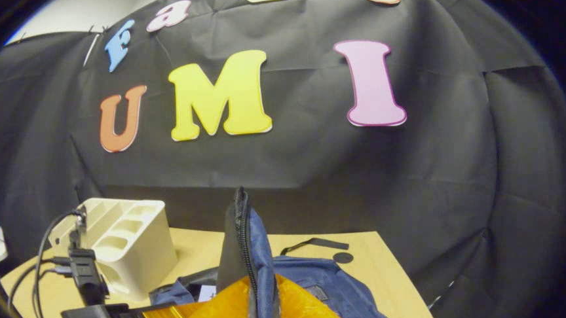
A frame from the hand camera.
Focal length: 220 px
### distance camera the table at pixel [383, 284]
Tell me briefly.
The table at pixel [383, 284] sits 0.350 m from the camera.

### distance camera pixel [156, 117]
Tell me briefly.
Pixel [156, 117] sits 0.667 m from the camera.

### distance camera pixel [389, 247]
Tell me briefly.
Pixel [389, 247] sits 0.568 m from the camera.

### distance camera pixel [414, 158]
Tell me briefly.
Pixel [414, 158] sits 0.519 m from the camera.

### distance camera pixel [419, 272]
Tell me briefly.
Pixel [419, 272] sits 0.520 m from the camera.

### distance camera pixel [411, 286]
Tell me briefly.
Pixel [411, 286] sits 0.325 m from the camera.

